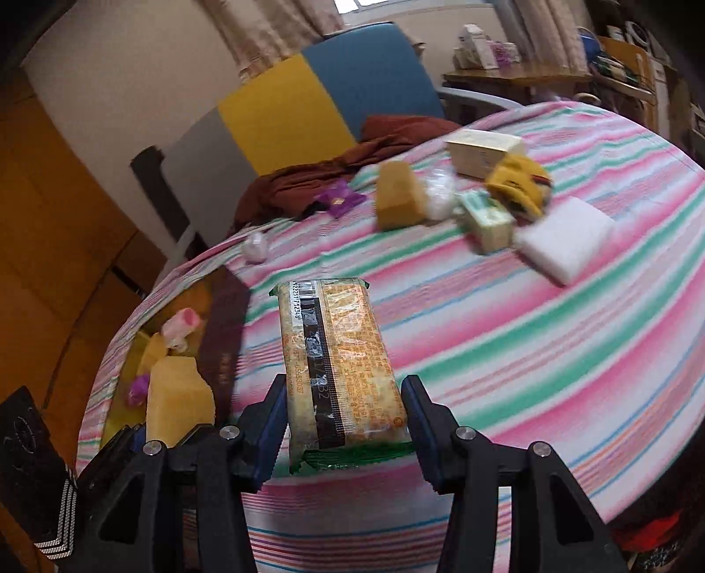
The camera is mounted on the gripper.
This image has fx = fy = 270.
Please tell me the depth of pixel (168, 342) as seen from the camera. 35.3 cm
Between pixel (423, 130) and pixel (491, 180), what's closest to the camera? pixel (491, 180)
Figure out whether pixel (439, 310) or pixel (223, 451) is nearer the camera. pixel (223, 451)
